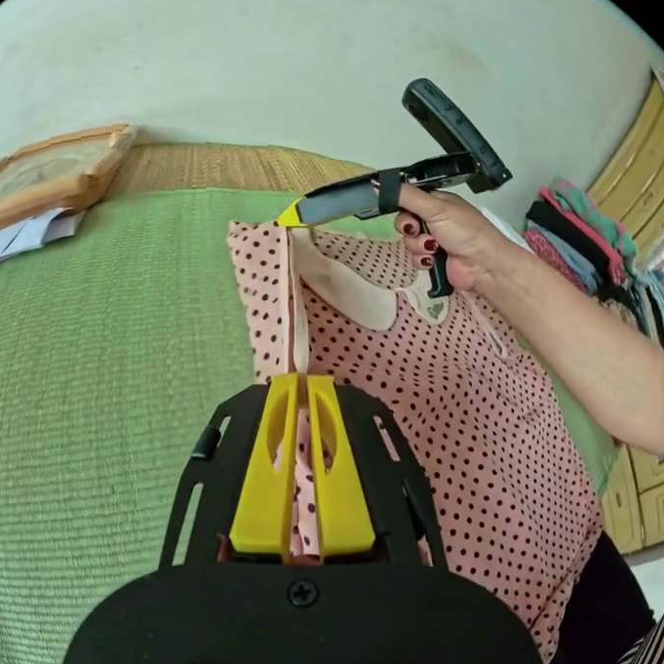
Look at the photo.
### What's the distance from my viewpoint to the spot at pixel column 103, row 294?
Roughly 224 mm.

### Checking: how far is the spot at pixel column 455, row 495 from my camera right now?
Roughly 226 mm.

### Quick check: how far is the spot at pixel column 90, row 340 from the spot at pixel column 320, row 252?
Roughly 284 mm.

